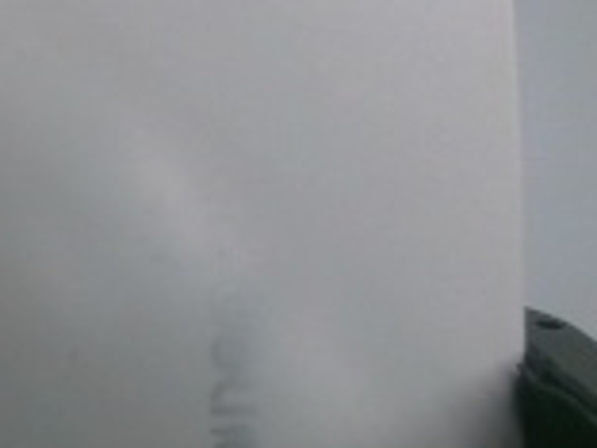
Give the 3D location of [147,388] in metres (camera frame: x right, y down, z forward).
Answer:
(-0.015, 0.016, 0.080)

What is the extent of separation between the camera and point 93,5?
88 mm

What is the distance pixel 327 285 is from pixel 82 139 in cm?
2.9

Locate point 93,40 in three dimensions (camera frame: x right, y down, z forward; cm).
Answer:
(-2.1, -1.9, 8.7)

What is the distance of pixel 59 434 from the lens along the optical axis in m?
0.08

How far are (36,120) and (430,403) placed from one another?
1.95 inches

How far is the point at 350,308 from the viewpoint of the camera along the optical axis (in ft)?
0.28

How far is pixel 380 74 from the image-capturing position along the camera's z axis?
0.09 m

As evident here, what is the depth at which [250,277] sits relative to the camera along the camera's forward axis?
0.08 m

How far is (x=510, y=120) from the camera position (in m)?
0.10

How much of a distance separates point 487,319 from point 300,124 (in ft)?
0.09

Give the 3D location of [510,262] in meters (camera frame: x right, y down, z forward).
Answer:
(0.021, 0.004, 0.092)

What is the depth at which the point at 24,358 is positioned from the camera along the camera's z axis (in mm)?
79

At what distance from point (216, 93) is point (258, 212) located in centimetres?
1.3

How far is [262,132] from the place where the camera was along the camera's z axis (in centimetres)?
8.8

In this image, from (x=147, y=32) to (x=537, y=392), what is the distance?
5.4 cm

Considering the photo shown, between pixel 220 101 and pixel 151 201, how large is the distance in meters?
0.01

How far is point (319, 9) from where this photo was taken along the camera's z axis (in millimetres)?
92
